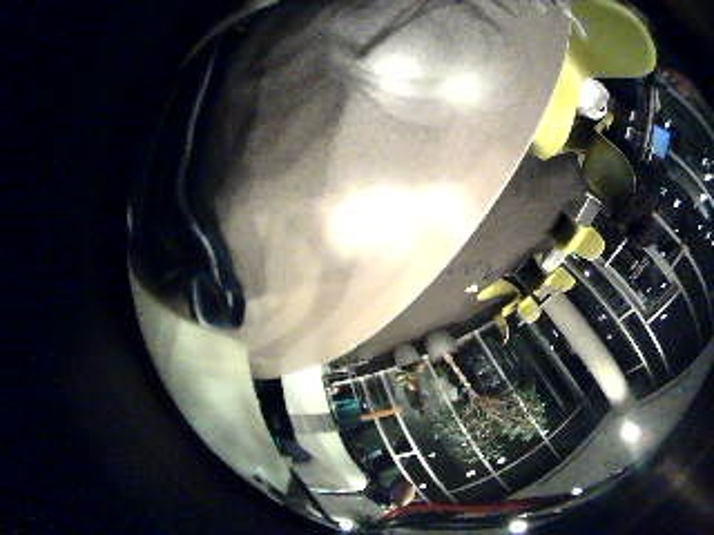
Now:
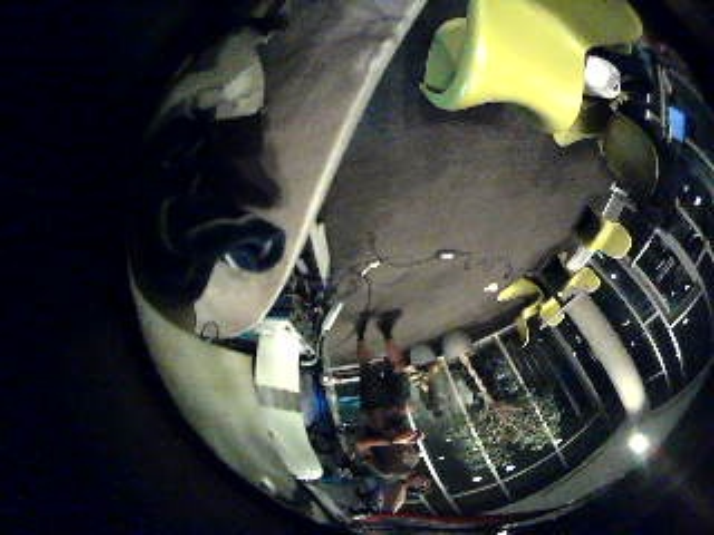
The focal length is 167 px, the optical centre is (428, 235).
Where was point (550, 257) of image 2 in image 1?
[526, 259]
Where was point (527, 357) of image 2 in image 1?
[507, 353]
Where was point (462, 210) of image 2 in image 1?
hidden
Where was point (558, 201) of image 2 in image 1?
[535, 207]
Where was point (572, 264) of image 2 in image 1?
[547, 264]
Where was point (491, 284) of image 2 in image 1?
[471, 285]
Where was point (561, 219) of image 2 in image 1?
[536, 224]
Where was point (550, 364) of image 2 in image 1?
[529, 358]
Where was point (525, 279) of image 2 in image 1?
[503, 280]
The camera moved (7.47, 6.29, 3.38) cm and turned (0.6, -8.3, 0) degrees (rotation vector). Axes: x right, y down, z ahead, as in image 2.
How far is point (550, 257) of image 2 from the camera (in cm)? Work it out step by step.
Match in image 1: (526, 259)
Lens distortion: too large to triangulate
Depth ≈ 211.9 cm
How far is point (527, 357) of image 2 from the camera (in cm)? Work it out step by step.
Match in image 1: (507, 353)
Lens distortion: too large to triangulate
Depth ≈ 332.9 cm
